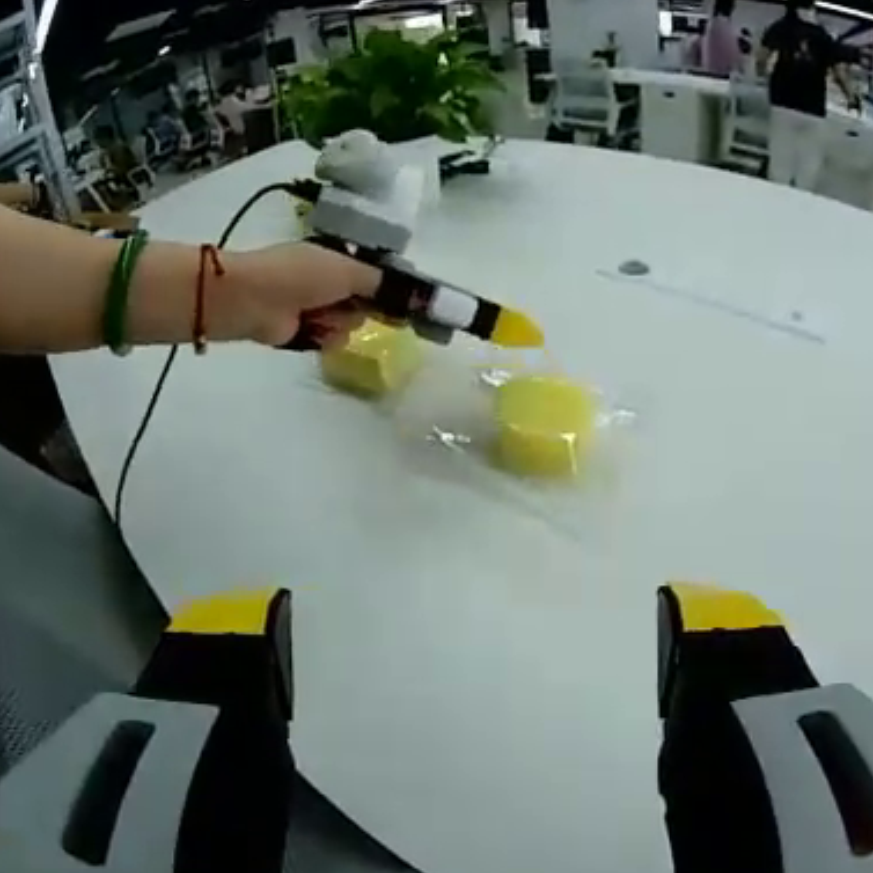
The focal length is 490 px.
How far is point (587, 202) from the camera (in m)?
0.792
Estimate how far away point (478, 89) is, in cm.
73.3
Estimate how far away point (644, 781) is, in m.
0.180
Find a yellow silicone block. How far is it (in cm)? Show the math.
Location: (545, 411)
Opposite edges: (545, 376), (545, 475)
Apparent span = 475 - 376 = 99 px
Physical span ~ 7.6 cm
Distance = focal length * physical span / apparent span = 490 * 7.6 / 99 = 37.6 cm
